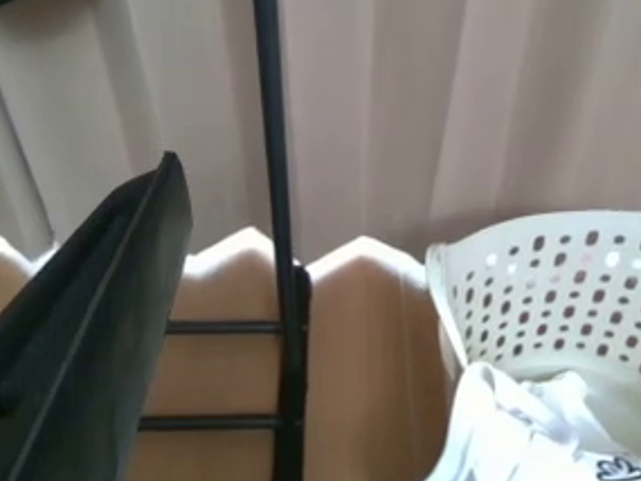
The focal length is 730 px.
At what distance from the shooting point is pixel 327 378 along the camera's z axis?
3.650ft

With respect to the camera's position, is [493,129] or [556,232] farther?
[493,129]

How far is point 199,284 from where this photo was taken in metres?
1.24

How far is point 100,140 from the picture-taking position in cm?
112.6

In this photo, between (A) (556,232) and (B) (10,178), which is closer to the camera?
(A) (556,232)

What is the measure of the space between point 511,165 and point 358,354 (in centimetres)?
38.2

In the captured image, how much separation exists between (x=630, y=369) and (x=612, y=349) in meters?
0.04

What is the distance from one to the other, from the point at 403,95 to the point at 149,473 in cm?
62.1

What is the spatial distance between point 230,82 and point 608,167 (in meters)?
0.59

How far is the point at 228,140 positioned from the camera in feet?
3.76

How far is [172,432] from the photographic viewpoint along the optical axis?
3.426 feet

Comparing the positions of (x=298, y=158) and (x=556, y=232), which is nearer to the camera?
(x=556, y=232)

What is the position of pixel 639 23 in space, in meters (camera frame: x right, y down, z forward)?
(0.427, -0.290, 0.932)

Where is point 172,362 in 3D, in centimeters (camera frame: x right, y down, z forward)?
(-21.5, 18.1, 112.1)

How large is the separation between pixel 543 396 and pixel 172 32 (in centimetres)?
70.0

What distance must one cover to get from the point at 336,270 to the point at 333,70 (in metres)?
0.38

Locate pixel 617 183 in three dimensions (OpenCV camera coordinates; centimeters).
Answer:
(47.6, -9.1, 113.1)

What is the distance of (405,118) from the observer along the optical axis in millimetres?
1082

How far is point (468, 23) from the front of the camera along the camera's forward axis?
36.80 inches

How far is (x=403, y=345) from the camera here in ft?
3.80

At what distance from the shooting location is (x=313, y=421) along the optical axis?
1.05 m
